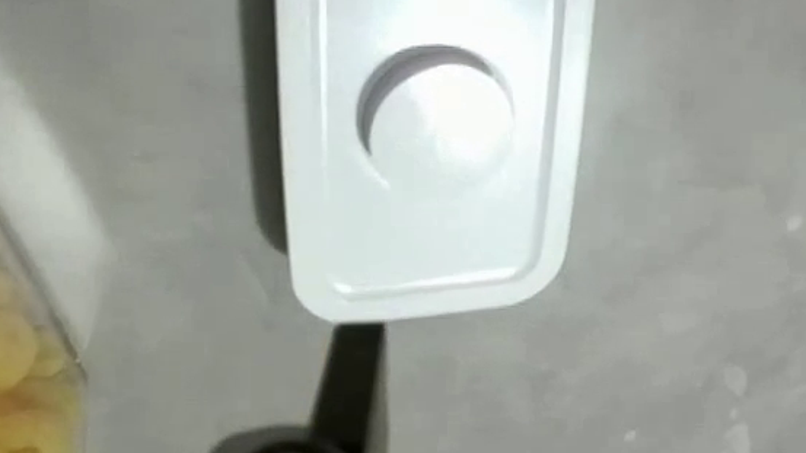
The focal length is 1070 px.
Find the depth of the round white knob at (435, 101). In m, please.
About 0.349 m

Measured side to side, is the round white knob at (435, 101) larger than 0.1 m?
No

